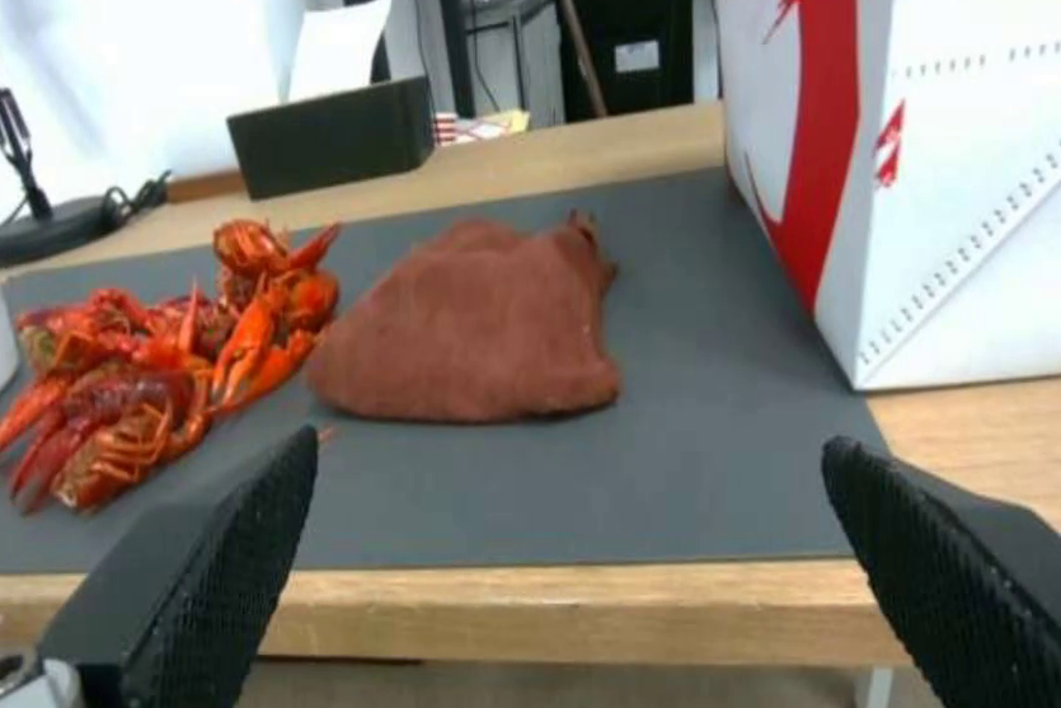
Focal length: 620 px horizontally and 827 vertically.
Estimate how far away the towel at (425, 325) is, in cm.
34.0
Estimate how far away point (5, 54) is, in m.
0.915
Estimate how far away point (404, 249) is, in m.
0.524
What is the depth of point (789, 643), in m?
0.202
